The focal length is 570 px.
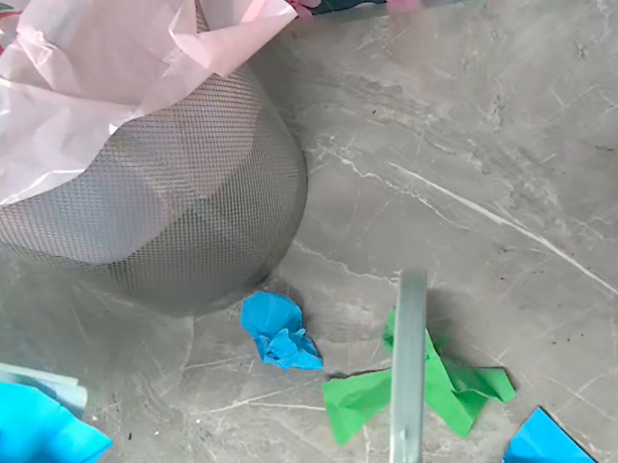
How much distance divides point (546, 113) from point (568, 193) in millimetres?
76

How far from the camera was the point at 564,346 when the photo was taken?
0.39 m

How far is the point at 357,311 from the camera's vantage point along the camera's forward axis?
0.47 meters

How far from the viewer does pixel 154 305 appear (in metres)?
0.53

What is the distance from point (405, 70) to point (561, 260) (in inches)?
9.44

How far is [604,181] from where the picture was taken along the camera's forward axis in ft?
1.37

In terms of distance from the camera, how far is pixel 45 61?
0.28 meters

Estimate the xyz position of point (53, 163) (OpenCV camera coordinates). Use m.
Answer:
(-0.127, -0.033, 0.312)

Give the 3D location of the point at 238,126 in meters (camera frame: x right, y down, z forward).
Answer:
(-0.050, -0.077, 0.452)

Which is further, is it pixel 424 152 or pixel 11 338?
pixel 11 338

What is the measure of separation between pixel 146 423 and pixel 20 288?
23.5cm

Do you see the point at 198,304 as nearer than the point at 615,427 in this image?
No

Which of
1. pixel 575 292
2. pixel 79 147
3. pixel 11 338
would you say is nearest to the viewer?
pixel 79 147

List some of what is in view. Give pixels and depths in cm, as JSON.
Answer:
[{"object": "bin", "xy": [159, 212], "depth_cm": 42.3}, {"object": "small blue wad", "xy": [280, 333], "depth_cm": 45.0}]

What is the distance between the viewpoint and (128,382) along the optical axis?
0.54m

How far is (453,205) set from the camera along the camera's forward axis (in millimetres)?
468

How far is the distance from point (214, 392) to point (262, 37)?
0.928 feet

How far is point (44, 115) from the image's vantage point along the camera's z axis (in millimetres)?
292
